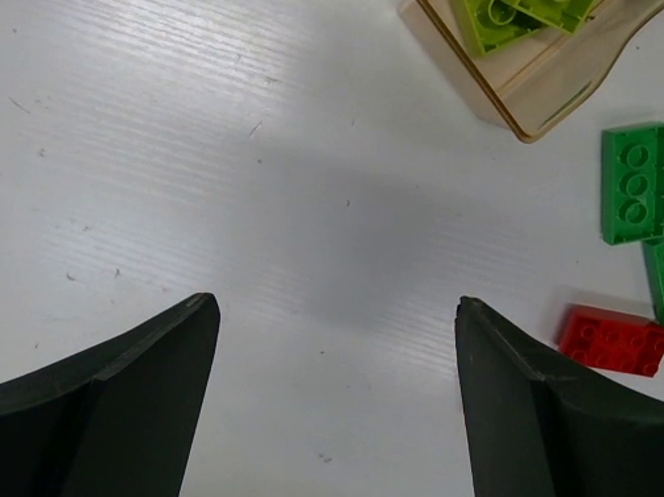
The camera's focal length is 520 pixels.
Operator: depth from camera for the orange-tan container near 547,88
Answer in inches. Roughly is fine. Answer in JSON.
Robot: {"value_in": 11}
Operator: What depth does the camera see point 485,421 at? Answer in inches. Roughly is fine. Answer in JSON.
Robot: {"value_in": 4}
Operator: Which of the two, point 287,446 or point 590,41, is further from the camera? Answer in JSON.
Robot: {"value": "point 287,446"}
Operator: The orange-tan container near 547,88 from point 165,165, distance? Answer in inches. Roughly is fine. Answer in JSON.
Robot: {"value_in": 8}
